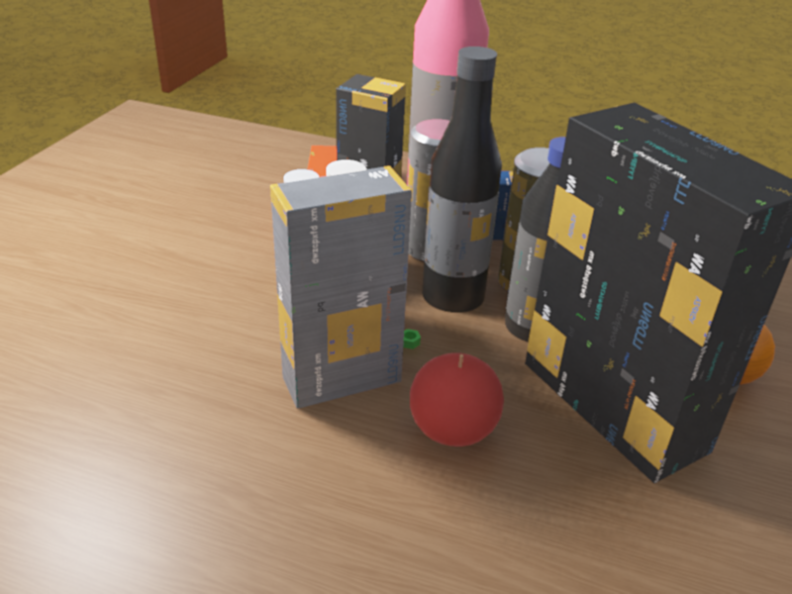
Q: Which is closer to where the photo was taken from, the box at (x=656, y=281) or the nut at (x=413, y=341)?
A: box
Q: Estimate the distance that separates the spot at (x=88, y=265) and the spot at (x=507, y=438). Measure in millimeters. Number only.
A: 438
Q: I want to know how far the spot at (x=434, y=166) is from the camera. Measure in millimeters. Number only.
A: 647
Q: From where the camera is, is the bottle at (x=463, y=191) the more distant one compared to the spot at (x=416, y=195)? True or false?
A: false
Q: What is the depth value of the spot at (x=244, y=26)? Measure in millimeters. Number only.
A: 3551
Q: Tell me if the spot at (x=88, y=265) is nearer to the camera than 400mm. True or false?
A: false
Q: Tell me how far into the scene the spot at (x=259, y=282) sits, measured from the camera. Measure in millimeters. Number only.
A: 740
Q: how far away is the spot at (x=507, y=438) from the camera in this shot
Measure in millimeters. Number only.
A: 589
